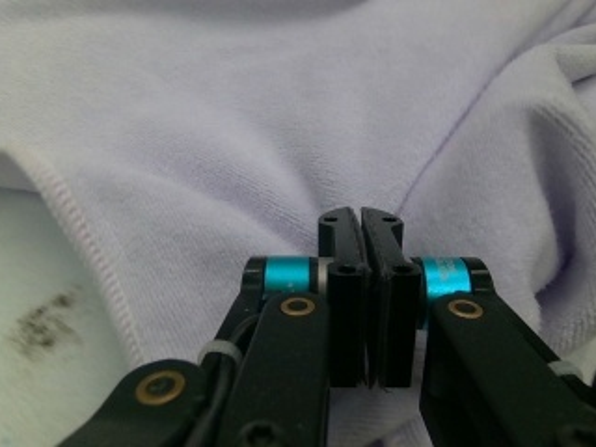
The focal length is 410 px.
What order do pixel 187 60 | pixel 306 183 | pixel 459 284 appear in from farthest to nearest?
pixel 187 60, pixel 306 183, pixel 459 284

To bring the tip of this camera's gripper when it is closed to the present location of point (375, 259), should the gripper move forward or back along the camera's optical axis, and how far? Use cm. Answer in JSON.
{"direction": "back", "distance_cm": 2.6}

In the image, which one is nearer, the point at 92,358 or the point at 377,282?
the point at 377,282

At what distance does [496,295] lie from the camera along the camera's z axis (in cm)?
8.0

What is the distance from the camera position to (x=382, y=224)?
0.337 ft

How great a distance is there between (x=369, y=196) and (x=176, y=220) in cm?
7.0

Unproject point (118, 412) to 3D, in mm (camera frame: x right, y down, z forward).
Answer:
(-23, 24, 52)

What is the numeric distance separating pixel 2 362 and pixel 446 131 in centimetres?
17.9

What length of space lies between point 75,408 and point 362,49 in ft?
0.59

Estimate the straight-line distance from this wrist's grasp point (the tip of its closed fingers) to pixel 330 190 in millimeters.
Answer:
44

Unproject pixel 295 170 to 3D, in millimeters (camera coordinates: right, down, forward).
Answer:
(-1, -21, 158)

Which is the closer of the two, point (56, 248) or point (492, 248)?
point (492, 248)

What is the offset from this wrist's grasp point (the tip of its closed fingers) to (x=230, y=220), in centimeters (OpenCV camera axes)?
(-3.7, -0.8, 2.0)

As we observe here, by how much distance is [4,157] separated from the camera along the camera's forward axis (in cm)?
13.6

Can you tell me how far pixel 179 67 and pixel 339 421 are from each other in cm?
16.1

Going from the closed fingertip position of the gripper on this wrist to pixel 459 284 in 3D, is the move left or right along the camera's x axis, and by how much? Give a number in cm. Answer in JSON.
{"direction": "right", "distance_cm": 1.8}

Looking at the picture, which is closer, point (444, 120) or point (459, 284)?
point (459, 284)

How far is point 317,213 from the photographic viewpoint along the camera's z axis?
0.481ft

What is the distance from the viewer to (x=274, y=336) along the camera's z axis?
65mm

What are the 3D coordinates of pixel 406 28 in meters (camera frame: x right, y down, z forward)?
(0.053, -0.094, 0.193)

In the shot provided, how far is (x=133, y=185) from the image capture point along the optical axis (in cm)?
13.3

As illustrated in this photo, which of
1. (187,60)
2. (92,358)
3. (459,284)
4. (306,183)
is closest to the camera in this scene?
(459,284)

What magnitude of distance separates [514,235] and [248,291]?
0.237 ft

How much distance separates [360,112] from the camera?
17.2 centimetres

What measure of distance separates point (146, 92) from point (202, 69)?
27mm

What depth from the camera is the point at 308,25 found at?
0.20 m

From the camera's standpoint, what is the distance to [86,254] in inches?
4.53
